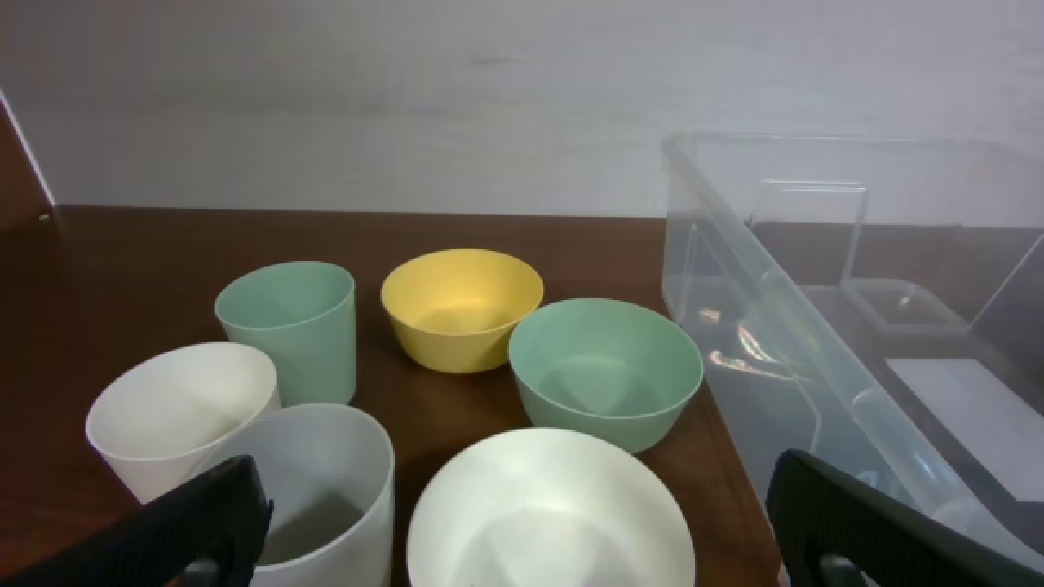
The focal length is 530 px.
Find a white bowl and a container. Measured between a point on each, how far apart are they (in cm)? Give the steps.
White bowl: at (545, 512), depth: about 27.5 cm
Container: at (607, 366), depth: about 38.7 cm
Gap across the image: about 7.9 cm
Depth gap = 38.7 - 27.5 = 11.2 cm
Straight-line distance = sqrt(gap across the image^2 + depth gap^2) = sqrt(7.9^2 + 11.2^2) = 13.7 cm
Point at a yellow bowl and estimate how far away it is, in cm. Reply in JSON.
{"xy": [462, 292], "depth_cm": 44.7}
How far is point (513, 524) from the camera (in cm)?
26.9
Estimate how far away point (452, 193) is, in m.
0.616
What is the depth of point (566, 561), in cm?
25.8
